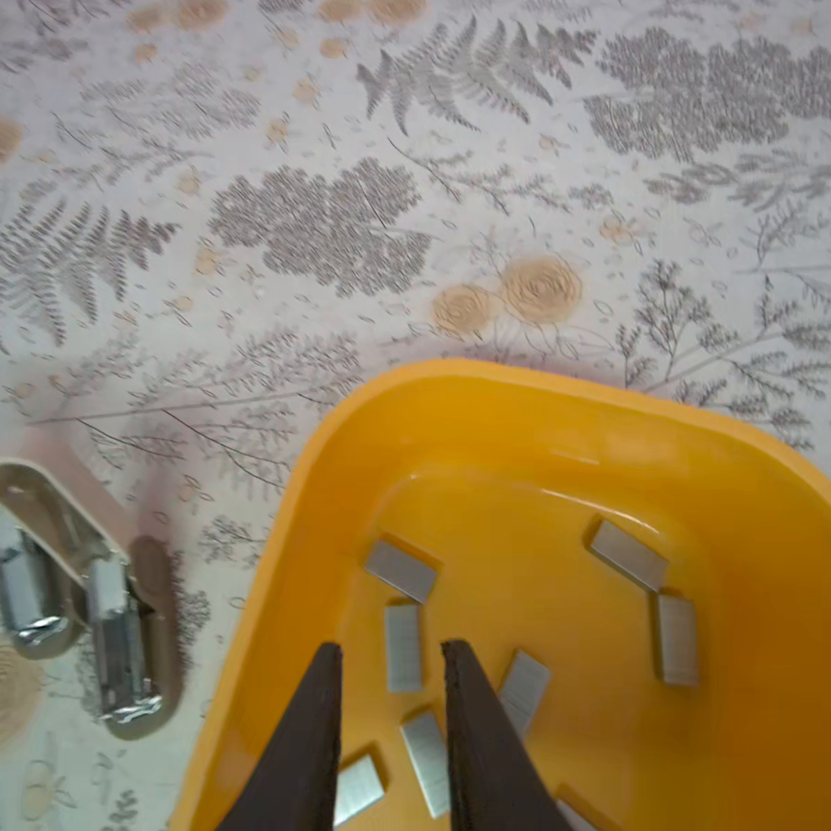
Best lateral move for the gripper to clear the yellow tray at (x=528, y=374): left.
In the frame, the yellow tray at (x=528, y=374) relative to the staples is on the right.
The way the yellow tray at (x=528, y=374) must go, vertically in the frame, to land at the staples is down.
